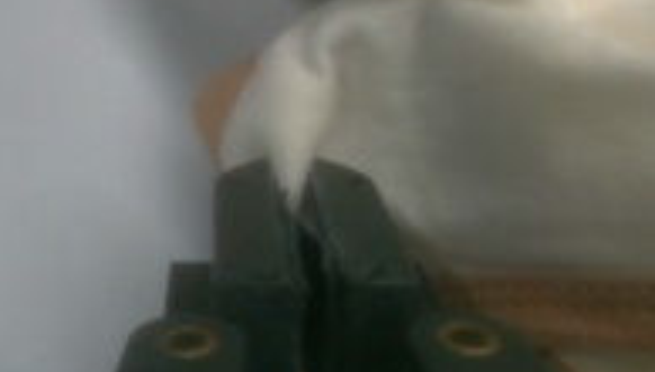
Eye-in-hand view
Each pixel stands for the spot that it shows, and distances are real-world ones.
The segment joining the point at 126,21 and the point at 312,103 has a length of 5 centimeters.
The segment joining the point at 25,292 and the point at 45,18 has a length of 5 centimeters.
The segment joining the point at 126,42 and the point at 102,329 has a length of 6 centimeters.
